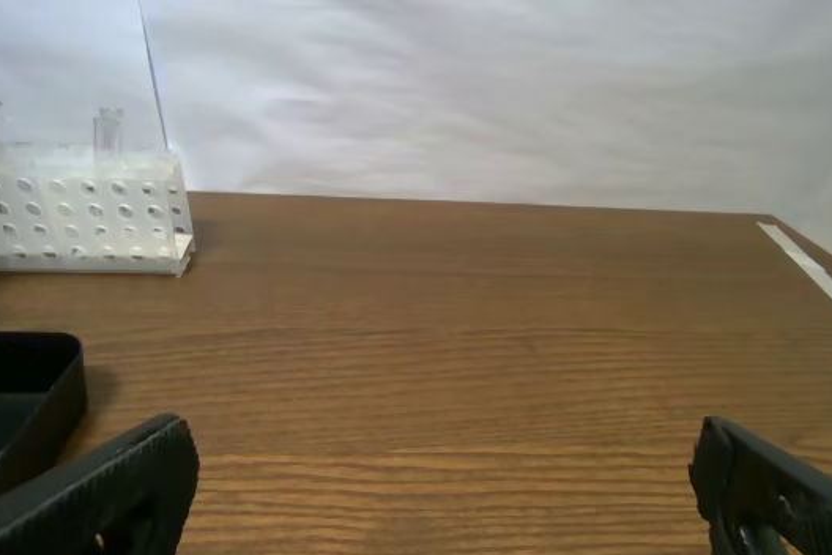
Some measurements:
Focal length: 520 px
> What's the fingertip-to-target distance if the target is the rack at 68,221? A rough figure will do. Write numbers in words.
forty-five centimetres
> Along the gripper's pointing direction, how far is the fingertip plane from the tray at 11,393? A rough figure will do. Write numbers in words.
seventeen centimetres
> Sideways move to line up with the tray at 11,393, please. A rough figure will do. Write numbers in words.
twenty-seven centimetres to the left
